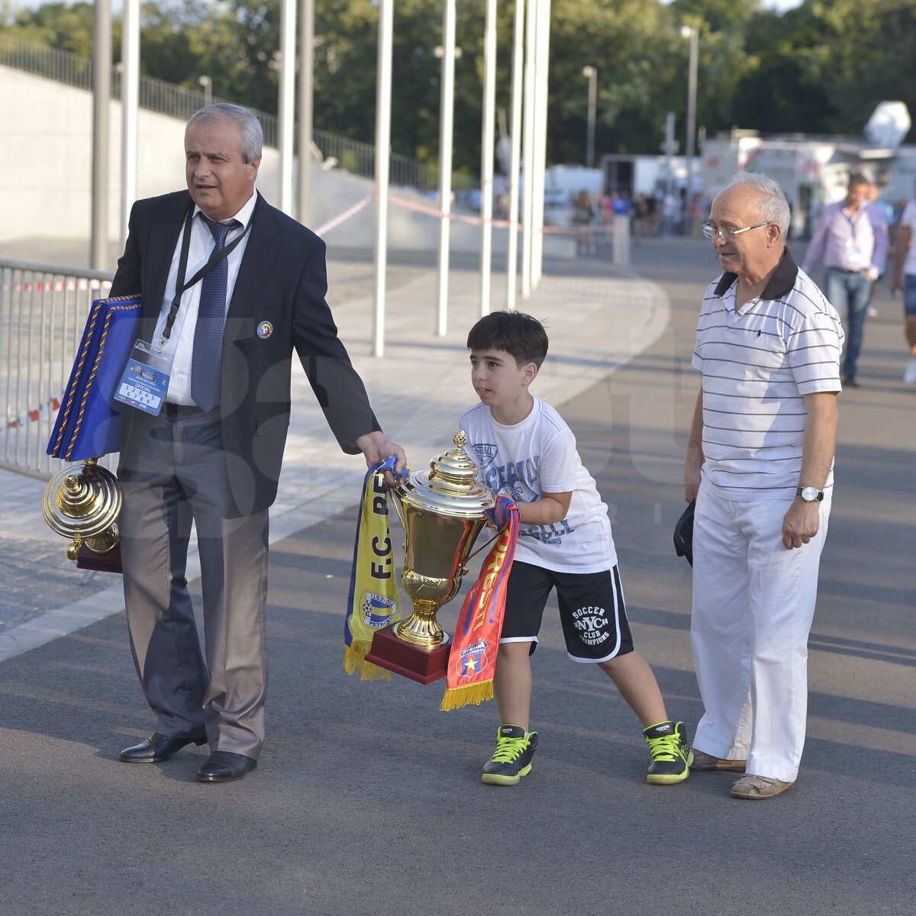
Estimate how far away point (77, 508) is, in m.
4.23
